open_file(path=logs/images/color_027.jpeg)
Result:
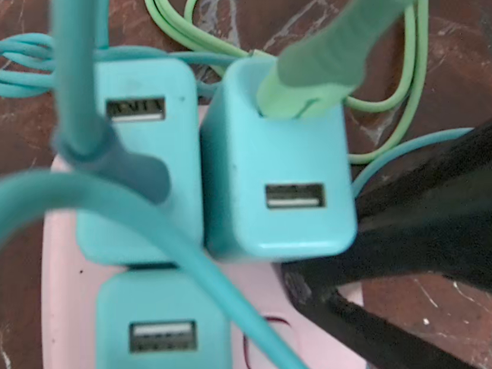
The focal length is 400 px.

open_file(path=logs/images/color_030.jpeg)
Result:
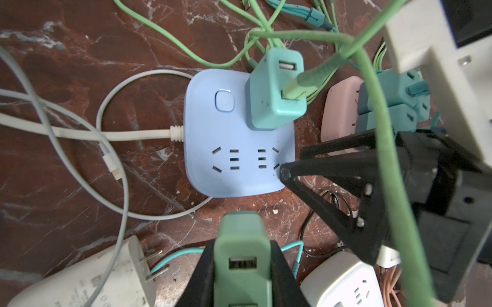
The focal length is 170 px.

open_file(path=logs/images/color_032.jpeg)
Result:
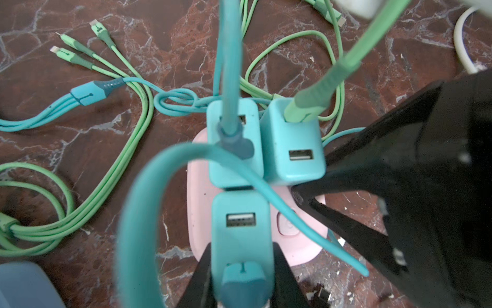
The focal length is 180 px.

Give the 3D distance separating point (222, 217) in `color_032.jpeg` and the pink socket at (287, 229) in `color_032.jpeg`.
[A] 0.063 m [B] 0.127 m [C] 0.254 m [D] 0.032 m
A

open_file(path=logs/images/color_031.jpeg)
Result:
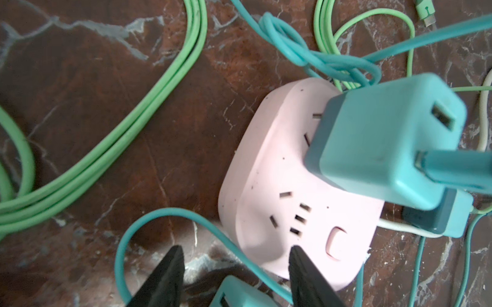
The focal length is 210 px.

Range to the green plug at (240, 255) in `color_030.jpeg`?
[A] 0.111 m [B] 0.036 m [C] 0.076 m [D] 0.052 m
C

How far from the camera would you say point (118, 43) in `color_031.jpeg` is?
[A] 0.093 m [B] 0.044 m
A

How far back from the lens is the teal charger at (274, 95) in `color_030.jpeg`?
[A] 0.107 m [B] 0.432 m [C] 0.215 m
A

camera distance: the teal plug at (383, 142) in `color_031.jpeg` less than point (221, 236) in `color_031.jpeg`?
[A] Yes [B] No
A

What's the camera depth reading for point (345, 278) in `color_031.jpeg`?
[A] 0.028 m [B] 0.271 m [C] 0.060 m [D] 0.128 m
D

